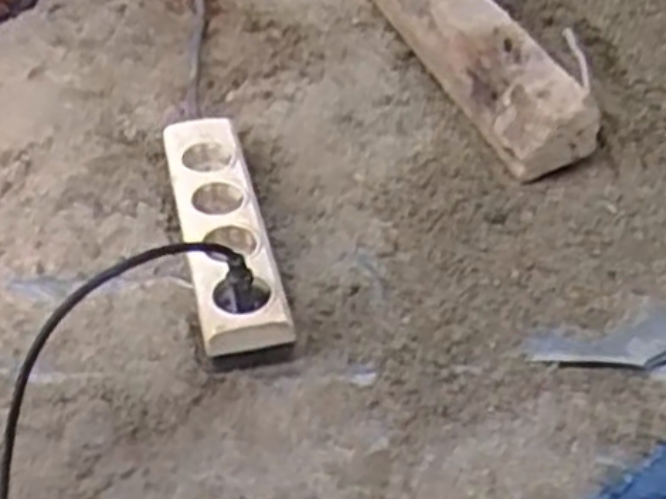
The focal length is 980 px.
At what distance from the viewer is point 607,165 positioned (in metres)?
0.758

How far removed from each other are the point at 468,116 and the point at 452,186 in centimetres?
7.2

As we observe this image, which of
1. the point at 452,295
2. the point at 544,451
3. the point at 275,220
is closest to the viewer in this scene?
the point at 544,451

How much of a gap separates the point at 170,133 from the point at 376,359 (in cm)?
26.6

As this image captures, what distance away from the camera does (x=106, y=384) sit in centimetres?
65.4

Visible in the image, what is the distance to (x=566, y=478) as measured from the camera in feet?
1.920

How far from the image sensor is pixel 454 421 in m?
0.612

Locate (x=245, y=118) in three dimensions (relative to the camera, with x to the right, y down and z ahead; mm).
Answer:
(-73, -109, 841)

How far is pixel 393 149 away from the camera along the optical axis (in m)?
0.782

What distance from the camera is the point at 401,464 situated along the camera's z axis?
0.592 m

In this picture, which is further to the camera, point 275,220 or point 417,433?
point 275,220

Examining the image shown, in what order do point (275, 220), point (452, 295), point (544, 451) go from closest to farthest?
point (544, 451) → point (452, 295) → point (275, 220)

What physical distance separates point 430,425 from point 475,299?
0.354 feet

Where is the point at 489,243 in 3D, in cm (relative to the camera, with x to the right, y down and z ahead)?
(11.5, -0.4, 71.9)

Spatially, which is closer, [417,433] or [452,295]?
[417,433]

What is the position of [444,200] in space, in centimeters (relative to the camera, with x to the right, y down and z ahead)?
(8.4, -3.6, 73.6)

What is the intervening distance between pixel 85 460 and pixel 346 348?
0.605ft

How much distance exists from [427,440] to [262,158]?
30.0 centimetres

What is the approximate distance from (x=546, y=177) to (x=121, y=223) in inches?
12.96

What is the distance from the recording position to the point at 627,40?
80.2cm

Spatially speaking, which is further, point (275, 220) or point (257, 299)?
point (275, 220)

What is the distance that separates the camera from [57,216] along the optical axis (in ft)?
2.561

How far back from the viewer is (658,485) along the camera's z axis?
553 millimetres
